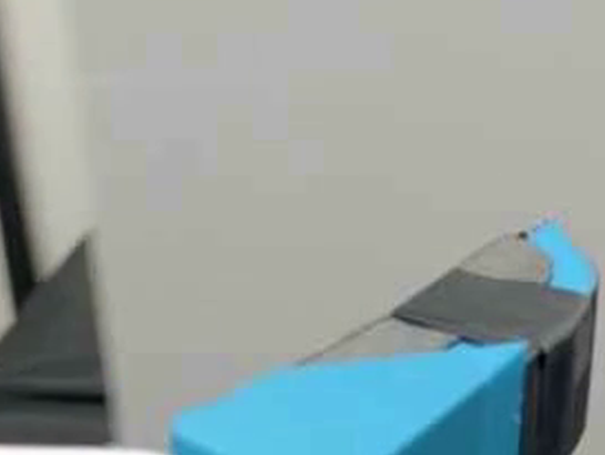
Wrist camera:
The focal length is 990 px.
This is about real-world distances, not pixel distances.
* **line length pixel <72, 387> to pixel <493, 134>:** 43.9 cm
* **line length pixel <464, 216> to pixel <72, 276>:** 62.1 cm
* **line length pixel <69, 371> to pixel <568, 112>:** 47.0 cm
* **larger camera distance pixel <72, 387> or pixel <568, 112>:** Pixel <72, 387>
